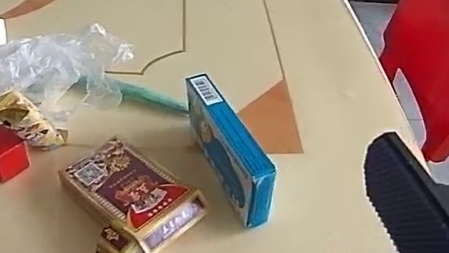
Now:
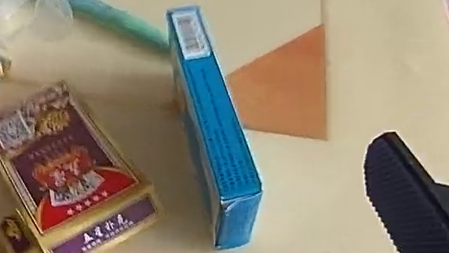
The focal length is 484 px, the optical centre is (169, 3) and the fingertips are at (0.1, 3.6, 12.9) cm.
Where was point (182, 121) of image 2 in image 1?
[205, 152]
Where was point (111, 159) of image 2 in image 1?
[167, 179]
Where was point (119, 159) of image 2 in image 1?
[172, 178]
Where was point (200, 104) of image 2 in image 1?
[225, 130]
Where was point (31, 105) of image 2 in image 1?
[98, 156]
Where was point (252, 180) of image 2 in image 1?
[271, 168]
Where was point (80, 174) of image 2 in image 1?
[149, 191]
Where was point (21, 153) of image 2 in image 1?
[102, 186]
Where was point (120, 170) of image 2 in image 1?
[175, 184]
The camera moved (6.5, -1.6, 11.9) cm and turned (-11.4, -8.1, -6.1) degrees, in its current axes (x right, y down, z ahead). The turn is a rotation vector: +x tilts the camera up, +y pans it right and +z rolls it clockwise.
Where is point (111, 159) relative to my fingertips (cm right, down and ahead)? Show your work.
In image 1: (167, 179)
Lens distortion: small
Without the rotation = (167, 179) rotated by (11.4, 8.1, 6.1) degrees = (221, 79)
Disparity in x = 221 - 111 = 110 px
Pixels from centre = 221 - 169 = 52 px
Depth = (focal length · move right - pixels from centre · move ahead) / disparity = (484 · 6.5 - 52 · 11.9) / 110 = (3146 - 618.8) / 110 = 2527.2 / 110 = 23.0 cm
Right of the camera ≈ -2.9 cm
Down from the camera ≈ 7.8 cm
Offset = (right, down, depth) - fingertips = (-2.9, 7.8, 23.0) - (0.1, 3.6, 12.9) = (-3.0, 4.2, 10.1) cm
Between the fingers? no
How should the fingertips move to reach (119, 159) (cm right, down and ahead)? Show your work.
In image 1: (172, 178)
Lens distortion: small
Without the rotation = (172, 178) rotated by (11.4, 8.1, 6.1) degrees = (226, 79)
Disparity in x = 226 - 119 = 107 px
Pixels from centre = 226 - 169 = 57 px
Depth = (focal length · move right - pixels from centre · move ahead) / disparity = (484 · 6.5 - 57 · 11.9) / 107 = (3146 - 678.3) / 107 = 2467.7 / 107 = 23.1 cm
Right of the camera ≈ -2.5 cm
Down from the camera ≈ 7.8 cm
Offset = (right, down, depth) - fingertips = (-2.5, 7.8, 23.1) - (0.1, 3.6, 12.9) = (-2.6, 4.2, 10.2) cm
Between the fingers? no
